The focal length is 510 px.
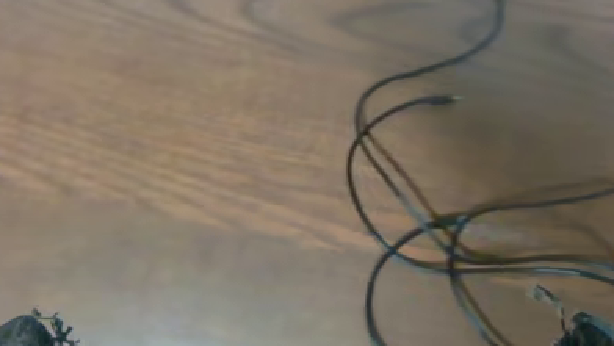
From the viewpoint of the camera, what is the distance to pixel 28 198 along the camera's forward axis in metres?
0.505

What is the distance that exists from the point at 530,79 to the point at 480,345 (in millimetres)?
276

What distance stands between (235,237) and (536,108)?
332 mm

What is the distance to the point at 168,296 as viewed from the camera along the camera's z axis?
0.475 metres

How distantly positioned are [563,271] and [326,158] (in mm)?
247

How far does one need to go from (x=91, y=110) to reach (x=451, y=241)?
0.391 metres

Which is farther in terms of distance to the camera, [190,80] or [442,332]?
[190,80]

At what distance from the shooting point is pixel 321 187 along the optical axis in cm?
50.5

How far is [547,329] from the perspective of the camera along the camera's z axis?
0.463 meters

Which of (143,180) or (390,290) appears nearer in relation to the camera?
(390,290)

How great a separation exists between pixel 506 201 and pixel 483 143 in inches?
2.46

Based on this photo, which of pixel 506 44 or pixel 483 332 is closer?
pixel 483 332

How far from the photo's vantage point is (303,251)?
0.486 metres

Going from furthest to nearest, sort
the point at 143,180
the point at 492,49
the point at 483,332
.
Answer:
the point at 492,49 > the point at 143,180 > the point at 483,332

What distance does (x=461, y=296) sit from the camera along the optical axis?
472mm

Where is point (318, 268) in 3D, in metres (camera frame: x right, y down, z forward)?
(0.011, 0.091, 0.481)

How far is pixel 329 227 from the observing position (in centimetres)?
49.2

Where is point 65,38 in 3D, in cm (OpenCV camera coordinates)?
(-26.8, -14.9, 55.7)

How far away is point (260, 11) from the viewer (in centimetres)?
56.3

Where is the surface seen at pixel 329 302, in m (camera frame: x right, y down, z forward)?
(0.021, 0.121, 0.472)

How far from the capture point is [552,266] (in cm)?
47.9

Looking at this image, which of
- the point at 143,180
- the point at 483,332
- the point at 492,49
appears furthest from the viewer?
the point at 492,49

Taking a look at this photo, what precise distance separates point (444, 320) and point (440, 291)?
0.026 m
